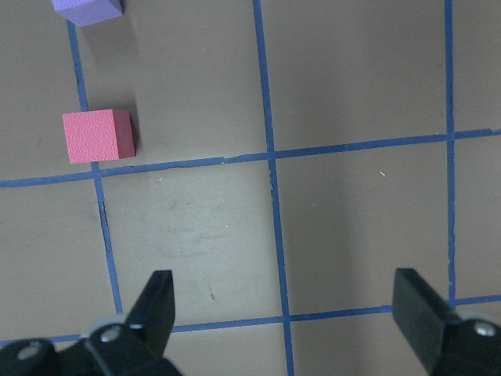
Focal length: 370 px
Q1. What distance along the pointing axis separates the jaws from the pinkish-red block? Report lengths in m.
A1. ~0.282 m.

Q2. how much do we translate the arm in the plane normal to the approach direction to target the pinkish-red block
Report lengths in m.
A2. Left: 0.205 m, up: 0.040 m.

